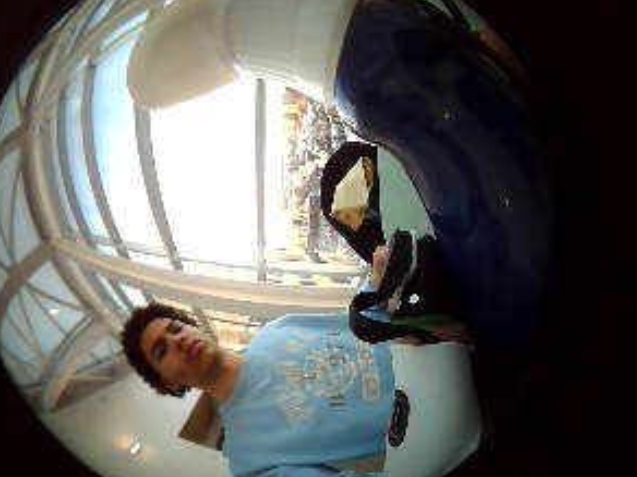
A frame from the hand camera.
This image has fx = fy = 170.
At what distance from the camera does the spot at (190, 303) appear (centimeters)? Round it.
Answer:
133 cm
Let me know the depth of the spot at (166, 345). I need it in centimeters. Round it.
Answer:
25 cm
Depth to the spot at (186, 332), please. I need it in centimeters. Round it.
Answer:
30 cm
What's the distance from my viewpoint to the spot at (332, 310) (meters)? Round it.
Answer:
1.44 m
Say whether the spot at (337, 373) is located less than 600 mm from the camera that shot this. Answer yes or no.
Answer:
yes
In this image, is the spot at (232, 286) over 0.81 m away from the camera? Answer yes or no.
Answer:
yes
